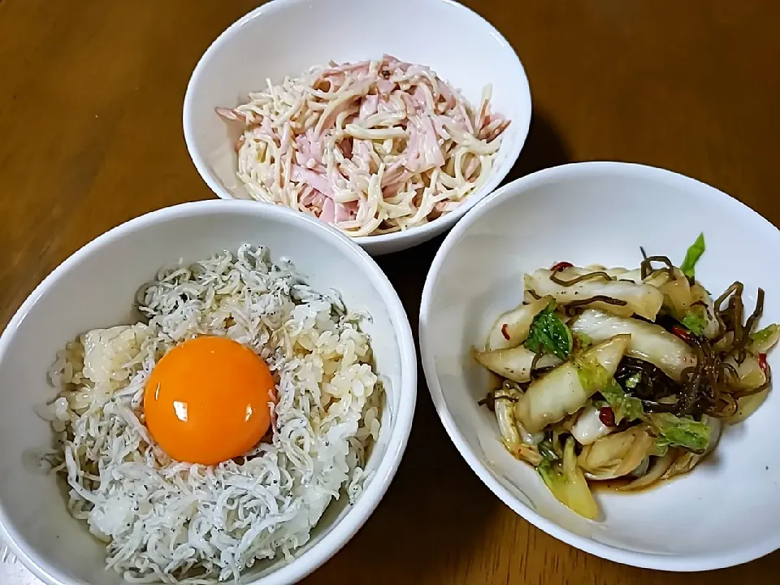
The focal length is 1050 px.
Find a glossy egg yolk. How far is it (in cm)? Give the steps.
Position in the image: (209, 400)
Edges: (152, 435), (266, 366)
Size in pixels = √((266 − 152)² + (435 − 366)²) = 133 px
True size ≈ 4.0 cm
Distance from the camera = focal length × true size ÷ size in pixels = 1050 × 4.0 ÷ 133 = 31.6 cm
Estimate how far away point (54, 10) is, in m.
0.448
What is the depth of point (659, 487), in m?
0.334
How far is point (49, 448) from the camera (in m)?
0.314
